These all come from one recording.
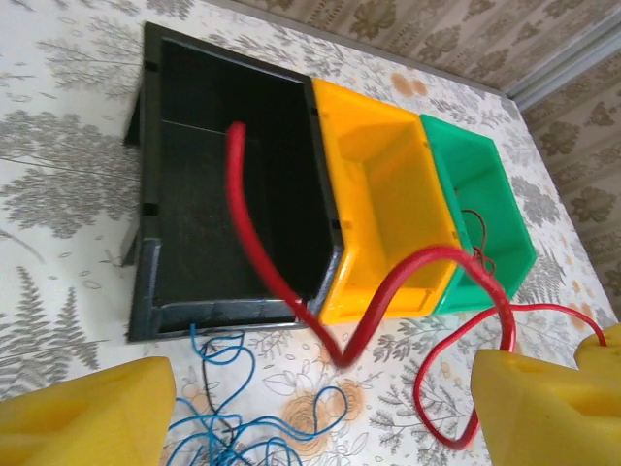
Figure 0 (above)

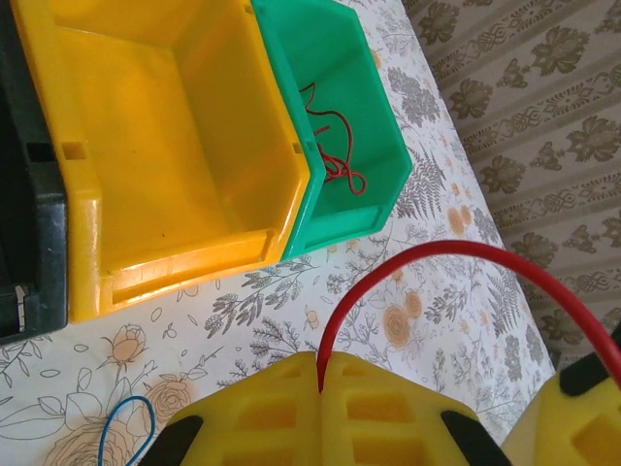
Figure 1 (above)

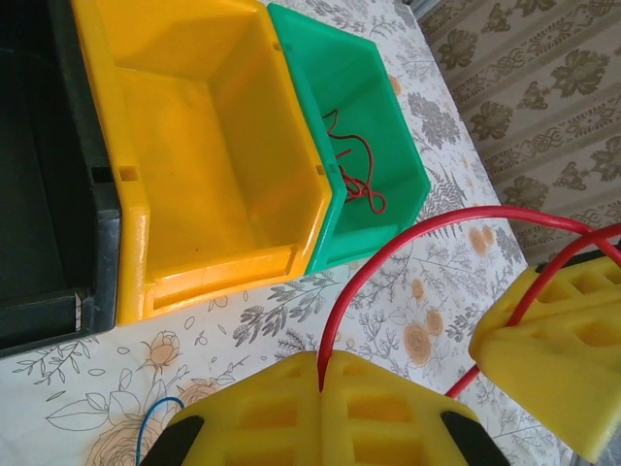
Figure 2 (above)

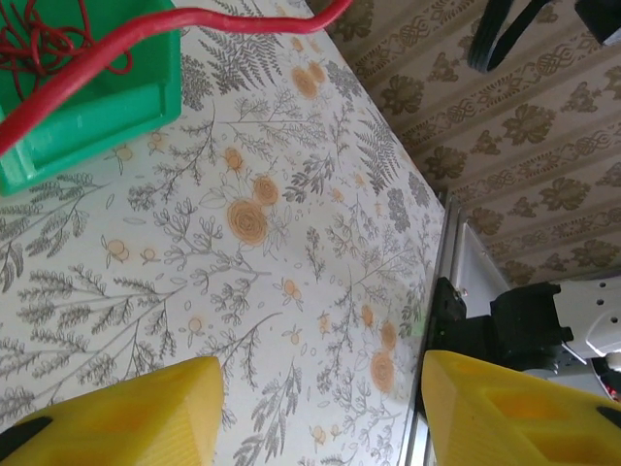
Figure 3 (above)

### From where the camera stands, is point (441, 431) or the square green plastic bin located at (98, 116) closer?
point (441, 431)

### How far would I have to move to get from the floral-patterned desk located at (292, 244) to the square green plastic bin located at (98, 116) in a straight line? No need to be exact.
0.18 meters

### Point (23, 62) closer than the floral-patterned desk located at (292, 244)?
yes

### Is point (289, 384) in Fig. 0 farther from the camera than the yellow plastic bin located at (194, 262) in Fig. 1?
yes

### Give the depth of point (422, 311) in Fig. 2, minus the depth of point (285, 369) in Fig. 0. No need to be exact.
0.11 meters

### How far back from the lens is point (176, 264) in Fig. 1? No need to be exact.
0.18 meters

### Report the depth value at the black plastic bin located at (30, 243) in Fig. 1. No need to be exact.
0.13 meters

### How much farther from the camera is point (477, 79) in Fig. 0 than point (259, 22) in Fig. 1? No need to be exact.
0.47 meters

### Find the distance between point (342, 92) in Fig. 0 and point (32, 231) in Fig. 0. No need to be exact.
0.23 meters

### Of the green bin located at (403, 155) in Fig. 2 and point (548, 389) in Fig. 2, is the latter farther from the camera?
no

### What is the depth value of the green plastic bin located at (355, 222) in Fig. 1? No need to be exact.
0.29 meters

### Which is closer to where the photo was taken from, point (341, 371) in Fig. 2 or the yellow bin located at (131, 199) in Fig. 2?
point (341, 371) in Fig. 2

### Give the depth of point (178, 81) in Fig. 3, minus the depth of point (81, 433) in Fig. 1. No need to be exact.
0.07 meters

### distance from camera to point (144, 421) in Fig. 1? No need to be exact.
0.19 meters

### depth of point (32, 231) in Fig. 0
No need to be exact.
0.22 meters

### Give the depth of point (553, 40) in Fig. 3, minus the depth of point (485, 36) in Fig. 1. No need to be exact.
-0.12 meters

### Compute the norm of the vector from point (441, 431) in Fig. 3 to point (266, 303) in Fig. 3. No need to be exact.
0.23 meters

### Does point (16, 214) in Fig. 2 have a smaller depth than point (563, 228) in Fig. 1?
yes

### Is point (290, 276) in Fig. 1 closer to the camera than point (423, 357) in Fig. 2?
yes

